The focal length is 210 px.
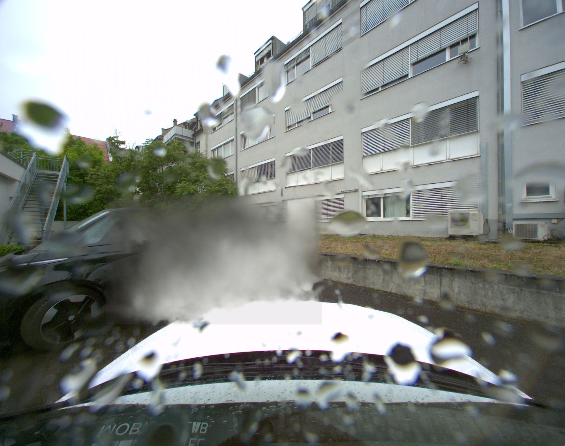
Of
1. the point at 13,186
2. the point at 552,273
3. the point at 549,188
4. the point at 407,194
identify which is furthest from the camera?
the point at 13,186

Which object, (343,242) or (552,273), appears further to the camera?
(343,242)

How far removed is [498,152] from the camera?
7.02 meters

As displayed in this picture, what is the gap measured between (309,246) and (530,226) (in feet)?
21.7

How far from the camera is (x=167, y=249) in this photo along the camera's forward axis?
362 centimetres

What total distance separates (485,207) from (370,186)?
4.23 meters

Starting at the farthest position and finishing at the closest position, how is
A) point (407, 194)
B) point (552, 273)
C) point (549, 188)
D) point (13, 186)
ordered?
point (13, 186) > point (407, 194) > point (549, 188) > point (552, 273)

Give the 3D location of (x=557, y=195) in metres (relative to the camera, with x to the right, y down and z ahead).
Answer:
(8.02, -0.77, 6.26)

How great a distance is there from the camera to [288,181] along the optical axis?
14.1m

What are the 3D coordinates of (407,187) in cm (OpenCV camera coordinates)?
(516, -146, 904)

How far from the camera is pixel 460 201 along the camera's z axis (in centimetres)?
849

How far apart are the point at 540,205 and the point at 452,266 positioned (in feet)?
19.1

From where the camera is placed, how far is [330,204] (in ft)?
38.6

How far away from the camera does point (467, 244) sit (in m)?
6.16

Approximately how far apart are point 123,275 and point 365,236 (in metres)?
8.30

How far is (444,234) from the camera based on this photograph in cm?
814

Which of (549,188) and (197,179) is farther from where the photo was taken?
(197,179)

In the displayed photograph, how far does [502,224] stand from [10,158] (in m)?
19.4

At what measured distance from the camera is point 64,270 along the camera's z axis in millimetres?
2738

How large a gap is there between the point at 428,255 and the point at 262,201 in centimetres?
1231

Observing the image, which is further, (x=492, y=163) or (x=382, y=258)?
(x=492, y=163)

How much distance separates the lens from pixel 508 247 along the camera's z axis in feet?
18.6

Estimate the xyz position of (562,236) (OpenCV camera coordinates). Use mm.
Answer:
(7619, 401, 5846)
